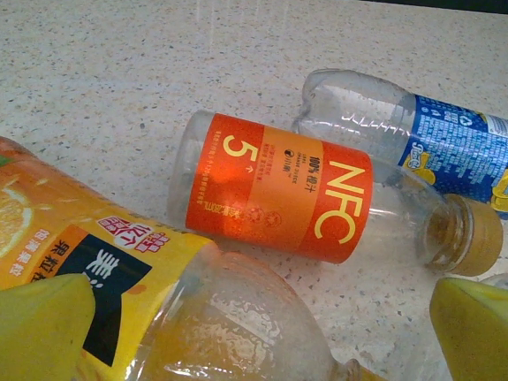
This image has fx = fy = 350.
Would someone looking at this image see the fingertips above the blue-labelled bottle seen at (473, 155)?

No.

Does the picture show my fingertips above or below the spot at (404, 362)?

The fingertips appear above the spot at (404, 362) in the picture.

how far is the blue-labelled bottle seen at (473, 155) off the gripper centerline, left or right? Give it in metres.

Probably 0.112 m right.

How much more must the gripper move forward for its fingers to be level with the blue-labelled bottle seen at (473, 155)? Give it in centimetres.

Looks like 9.9 cm.

